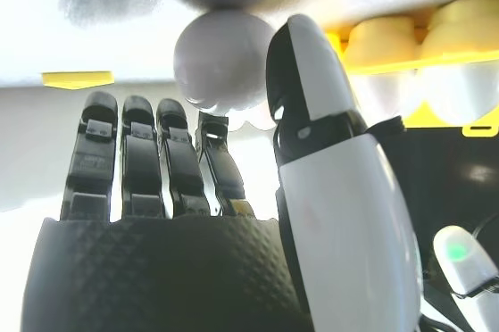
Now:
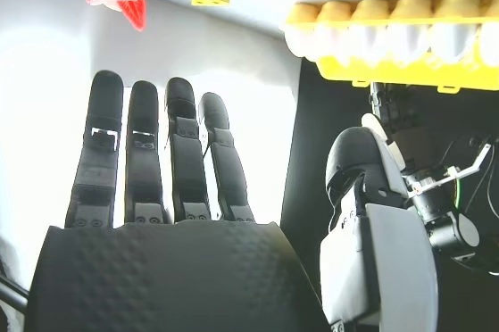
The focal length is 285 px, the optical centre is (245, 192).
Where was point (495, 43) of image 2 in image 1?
out of view
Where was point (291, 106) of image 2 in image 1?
[274, 168]
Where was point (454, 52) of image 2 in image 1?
[470, 110]
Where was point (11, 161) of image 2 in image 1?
out of view
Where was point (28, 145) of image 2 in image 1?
out of view
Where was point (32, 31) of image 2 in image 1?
out of view
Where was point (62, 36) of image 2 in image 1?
out of view
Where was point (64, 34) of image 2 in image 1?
out of view
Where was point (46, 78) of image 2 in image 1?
out of view
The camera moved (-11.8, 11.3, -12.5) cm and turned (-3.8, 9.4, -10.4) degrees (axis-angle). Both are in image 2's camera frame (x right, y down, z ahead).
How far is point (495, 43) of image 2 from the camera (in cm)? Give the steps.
Match in image 1: out of view, so can't triangulate
Depth by eye ≈ 26.2 cm
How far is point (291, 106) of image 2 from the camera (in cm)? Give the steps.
Match in image 1: (274, 168)
Lens distortion: small
Without the rotation = (274, 168) rotated by (3.8, -9.4, 10.4) degrees = (233, 150)
Shift in x = 233 - 291 = -58 px
Pixels from centre = 233 - 245 = -12 px
Depth = (focal length * move right - pixels from centre * move ahead) / shift = (285 * (-11.8) - (-12) * (-12.5)) / (-58) = (-3363 - 150) / (-58) = -3513 / (-58) = 60.6 cm
